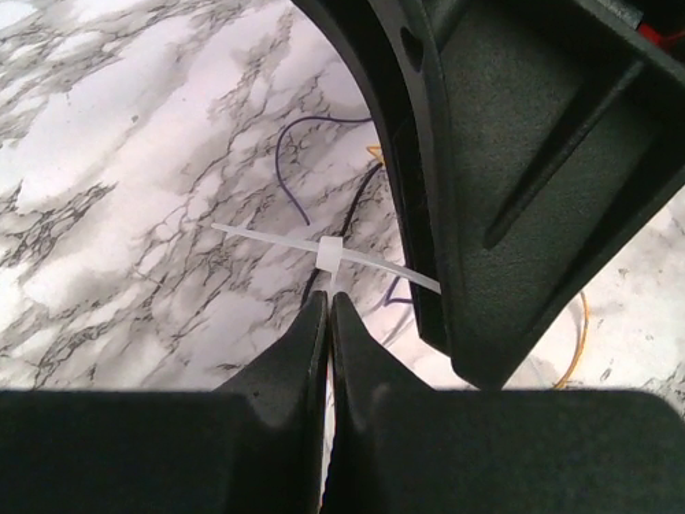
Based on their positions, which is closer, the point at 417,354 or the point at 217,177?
the point at 417,354

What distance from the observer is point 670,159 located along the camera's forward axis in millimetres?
112

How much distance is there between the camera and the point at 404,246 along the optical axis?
15.5 centimetres

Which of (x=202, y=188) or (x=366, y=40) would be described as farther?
(x=202, y=188)

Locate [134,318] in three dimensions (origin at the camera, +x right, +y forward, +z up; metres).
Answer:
(-0.102, 0.264, -0.030)

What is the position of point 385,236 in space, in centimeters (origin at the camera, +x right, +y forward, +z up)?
(2.3, 28.7, 1.1)

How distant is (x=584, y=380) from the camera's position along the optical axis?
24.3cm

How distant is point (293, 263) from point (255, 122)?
0.109 metres

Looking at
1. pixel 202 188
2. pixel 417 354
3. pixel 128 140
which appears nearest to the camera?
pixel 417 354

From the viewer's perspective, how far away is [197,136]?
33.0 cm

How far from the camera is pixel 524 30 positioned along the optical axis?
0.113 metres

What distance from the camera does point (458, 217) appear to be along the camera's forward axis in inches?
4.70

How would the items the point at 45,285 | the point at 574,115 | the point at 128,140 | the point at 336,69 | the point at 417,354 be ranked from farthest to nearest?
the point at 336,69, the point at 128,140, the point at 45,285, the point at 417,354, the point at 574,115

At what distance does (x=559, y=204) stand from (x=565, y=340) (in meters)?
0.154

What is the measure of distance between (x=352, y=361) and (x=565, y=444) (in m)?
0.065

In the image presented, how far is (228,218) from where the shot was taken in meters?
0.296

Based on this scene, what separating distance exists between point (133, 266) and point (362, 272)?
120 millimetres

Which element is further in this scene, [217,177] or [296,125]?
[296,125]

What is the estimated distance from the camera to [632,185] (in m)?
0.117

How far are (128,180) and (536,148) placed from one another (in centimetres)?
25.8

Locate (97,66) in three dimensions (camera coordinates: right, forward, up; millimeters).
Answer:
(-172, 369, 134)

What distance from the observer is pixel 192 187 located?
0.308 meters

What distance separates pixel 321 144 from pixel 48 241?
16.3 cm
